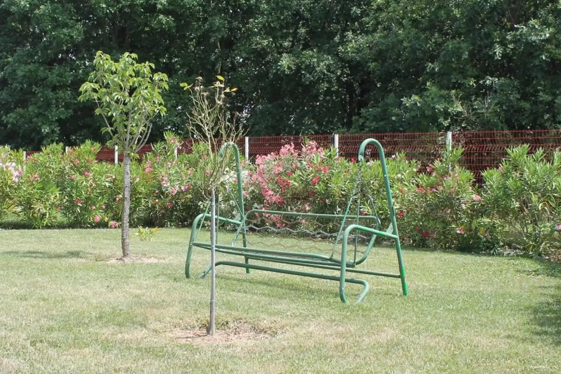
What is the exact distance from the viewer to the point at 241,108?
30.2 meters

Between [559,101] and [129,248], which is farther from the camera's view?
[559,101]

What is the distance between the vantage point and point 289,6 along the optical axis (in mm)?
27041

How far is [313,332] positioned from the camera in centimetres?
576

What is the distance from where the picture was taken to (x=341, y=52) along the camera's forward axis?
25160 mm

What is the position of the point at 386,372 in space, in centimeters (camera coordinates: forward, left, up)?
(470, -65, -114)

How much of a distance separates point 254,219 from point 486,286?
6878 millimetres

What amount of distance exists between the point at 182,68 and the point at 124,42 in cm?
249

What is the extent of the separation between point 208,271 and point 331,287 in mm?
1365

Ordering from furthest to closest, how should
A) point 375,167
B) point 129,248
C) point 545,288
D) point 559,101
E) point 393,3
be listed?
point 393,3 > point 559,101 > point 375,167 > point 129,248 > point 545,288

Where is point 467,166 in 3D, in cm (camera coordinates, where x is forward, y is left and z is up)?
(1318, -312, 34)

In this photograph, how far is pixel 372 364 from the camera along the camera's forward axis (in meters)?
4.88

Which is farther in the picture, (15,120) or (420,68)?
(15,120)

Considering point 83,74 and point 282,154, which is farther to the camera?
point 83,74

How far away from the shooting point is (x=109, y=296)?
7016 millimetres

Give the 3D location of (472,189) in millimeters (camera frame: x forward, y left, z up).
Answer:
(11794, -2870, -45)

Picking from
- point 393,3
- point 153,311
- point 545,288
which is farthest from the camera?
point 393,3

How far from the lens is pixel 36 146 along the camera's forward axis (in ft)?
95.8

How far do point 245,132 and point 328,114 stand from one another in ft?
10.0

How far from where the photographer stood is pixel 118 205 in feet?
51.1

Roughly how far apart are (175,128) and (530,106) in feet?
44.2

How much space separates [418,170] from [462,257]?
10.1 ft

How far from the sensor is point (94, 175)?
50.6ft
